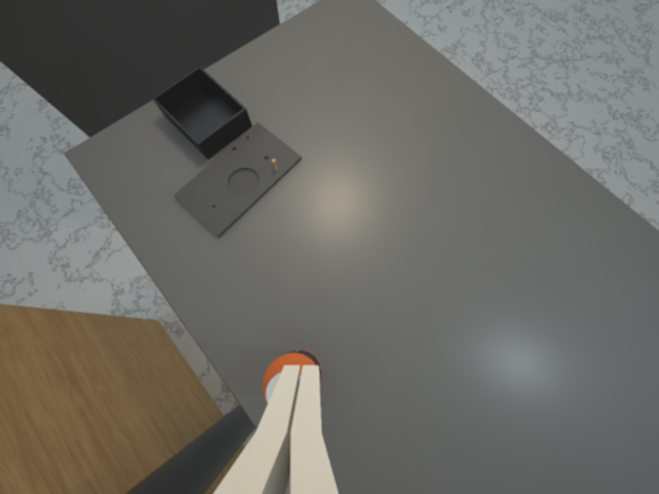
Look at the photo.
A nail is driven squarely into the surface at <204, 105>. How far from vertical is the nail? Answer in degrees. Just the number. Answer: 0
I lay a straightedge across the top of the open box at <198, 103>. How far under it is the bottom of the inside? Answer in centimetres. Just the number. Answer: 3.6
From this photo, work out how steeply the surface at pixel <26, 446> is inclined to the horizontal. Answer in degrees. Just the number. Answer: 90
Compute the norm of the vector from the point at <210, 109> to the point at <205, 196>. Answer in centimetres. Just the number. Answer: 15.7
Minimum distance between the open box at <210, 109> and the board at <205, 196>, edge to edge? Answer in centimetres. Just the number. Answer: 0.6
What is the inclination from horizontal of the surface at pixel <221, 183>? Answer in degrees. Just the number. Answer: 0
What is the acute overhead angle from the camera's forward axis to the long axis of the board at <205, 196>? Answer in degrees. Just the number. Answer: 39
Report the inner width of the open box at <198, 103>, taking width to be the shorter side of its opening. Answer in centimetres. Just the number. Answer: 8.3
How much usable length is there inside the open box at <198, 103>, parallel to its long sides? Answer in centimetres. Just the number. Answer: 10.5
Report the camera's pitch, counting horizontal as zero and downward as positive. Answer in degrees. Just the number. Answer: 73
